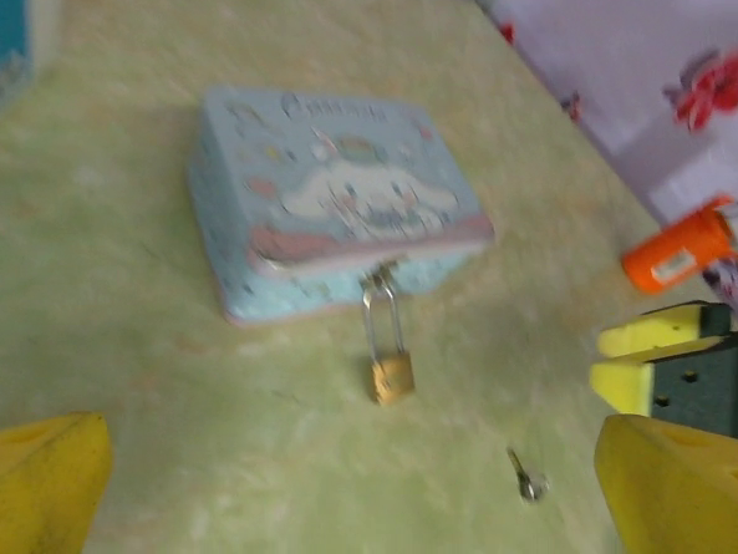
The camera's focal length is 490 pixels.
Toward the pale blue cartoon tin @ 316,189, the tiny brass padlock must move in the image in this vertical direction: up.
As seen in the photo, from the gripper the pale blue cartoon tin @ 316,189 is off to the left.
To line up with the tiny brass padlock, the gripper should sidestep right.
